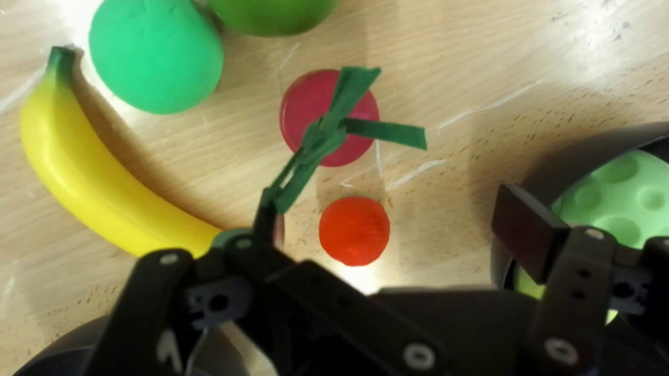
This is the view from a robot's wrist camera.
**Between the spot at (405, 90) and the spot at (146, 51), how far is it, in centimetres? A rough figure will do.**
14 cm

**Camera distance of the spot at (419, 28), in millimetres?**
220 mm

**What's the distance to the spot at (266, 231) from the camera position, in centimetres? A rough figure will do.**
12 cm

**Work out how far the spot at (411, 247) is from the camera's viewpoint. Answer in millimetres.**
271 mm

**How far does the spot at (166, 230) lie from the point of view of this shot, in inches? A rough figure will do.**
9 in

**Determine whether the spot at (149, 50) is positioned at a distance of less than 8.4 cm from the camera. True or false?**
False

